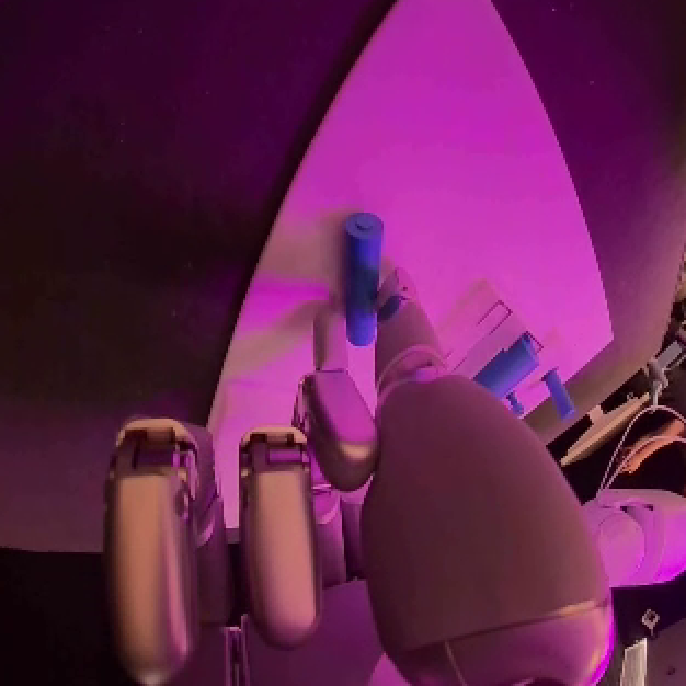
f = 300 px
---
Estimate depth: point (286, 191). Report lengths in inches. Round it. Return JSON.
{"estimate_in": 4}
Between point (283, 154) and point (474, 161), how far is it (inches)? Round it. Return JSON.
{"estimate_in": 3}
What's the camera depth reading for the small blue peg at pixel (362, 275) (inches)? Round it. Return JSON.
{"estimate_in": 5}
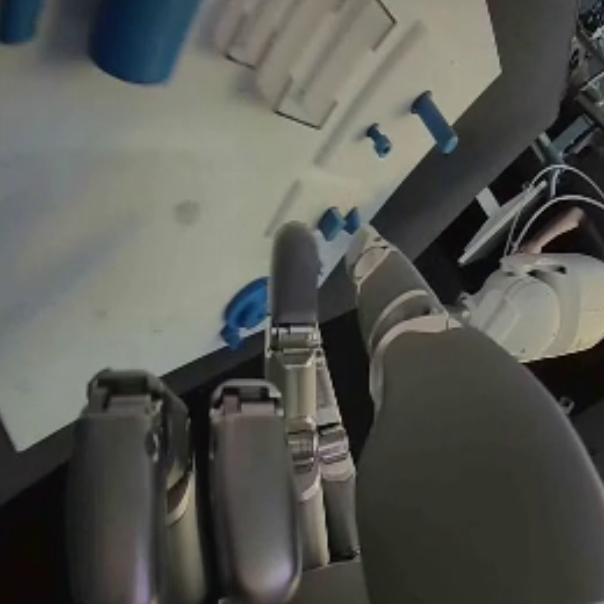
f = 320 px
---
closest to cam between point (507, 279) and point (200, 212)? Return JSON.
{"estimate": "point (200, 212)"}
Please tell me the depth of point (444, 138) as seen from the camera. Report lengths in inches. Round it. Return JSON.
{"estimate_in": 9}
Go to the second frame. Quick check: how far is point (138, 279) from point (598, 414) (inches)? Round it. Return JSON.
{"estimate_in": 142}
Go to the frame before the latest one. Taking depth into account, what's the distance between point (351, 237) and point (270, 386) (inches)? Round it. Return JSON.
{"estimate_in": 3}
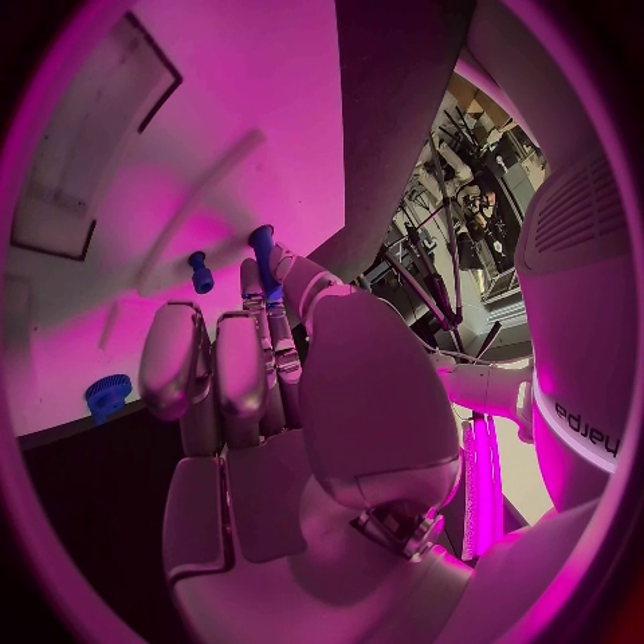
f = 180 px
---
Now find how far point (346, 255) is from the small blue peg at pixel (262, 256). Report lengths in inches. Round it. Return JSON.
{"estimate_in": 10}
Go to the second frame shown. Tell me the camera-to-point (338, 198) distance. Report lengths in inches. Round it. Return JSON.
{"estimate_in": 11}
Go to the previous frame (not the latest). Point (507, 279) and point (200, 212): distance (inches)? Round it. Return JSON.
{"estimate_in": 12}
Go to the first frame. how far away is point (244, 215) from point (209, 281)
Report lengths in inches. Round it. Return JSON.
{"estimate_in": 1}
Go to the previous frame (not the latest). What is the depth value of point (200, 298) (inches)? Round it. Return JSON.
{"estimate_in": 11}
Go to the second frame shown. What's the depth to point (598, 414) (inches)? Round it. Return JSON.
{"estimate_in": 80}
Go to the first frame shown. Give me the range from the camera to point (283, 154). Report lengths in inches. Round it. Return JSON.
{"estimate_in": 4}
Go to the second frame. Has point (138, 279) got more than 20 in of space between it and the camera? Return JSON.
{"estimate": false}
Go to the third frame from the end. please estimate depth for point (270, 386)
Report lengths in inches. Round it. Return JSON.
{"estimate_in": 6}
